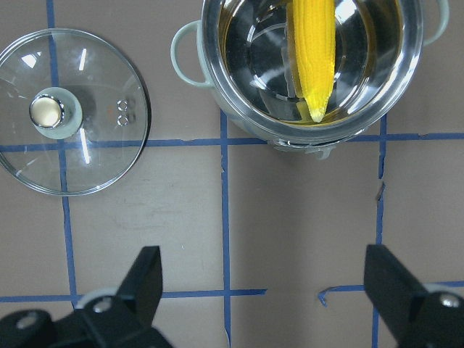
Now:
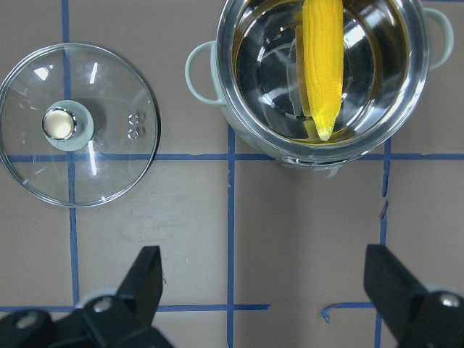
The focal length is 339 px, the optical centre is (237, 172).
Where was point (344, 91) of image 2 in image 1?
[336, 71]
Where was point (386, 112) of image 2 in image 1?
[379, 90]
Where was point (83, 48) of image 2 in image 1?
[69, 34]
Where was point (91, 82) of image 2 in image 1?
[78, 68]
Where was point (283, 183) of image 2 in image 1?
[278, 167]
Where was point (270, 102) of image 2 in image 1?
[261, 85]
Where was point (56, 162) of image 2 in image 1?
[48, 151]
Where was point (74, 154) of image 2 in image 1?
[64, 142]
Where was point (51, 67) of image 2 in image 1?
[39, 53]
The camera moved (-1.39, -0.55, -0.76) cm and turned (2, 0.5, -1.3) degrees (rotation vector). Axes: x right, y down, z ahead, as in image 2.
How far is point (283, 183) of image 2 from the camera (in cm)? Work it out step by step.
In image 1: (278, 167)
Lens distortion: small
Corrected for the turn = (278, 167) rotated by (-2, -0.5, 1.3) degrees = (275, 180)
Disparity in x = 275 - 283 = -8 px, too small to triangulate
Depth by eye ≈ 51.6 cm
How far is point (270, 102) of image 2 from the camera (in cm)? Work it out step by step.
In image 1: (261, 85)
Lens distortion: small
Corrected for the turn = (261, 85) rotated by (-2, -0.5, 1.3) degrees = (260, 98)
Disparity in x = 260 - 270 = -10 px
Pixels from centre = 260 - 237 = 23 px
Depth = (focal length * move right - pixels from centre * move ahead) / disparity = (339 * (-1.39) - 23 * (-0.76)) / (-10) = (-471.21 - (-17.48)) / (-10) = -453.73 / (-10) = 45.4 cm
